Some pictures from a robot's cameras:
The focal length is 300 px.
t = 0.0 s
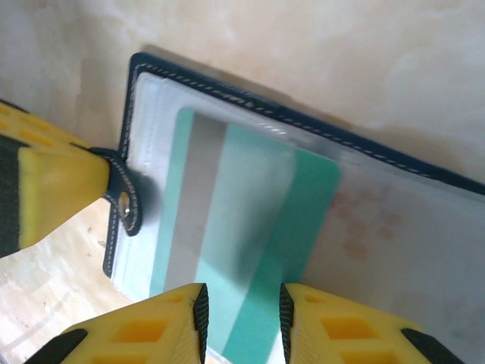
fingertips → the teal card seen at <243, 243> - 1.7 cm
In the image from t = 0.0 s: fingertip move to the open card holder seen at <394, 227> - right: 4.2 cm, then up: 2.6 cm, then forward: 0.0 cm
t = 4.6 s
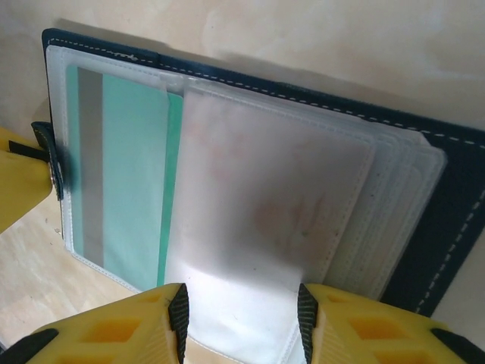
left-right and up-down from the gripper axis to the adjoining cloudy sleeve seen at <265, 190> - right: 0.6 cm, then up: 3.2 cm
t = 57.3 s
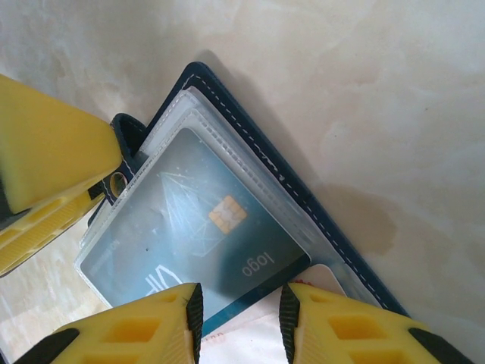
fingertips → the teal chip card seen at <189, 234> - 2.7 cm
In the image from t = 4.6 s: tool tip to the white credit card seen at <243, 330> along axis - 0.8 cm
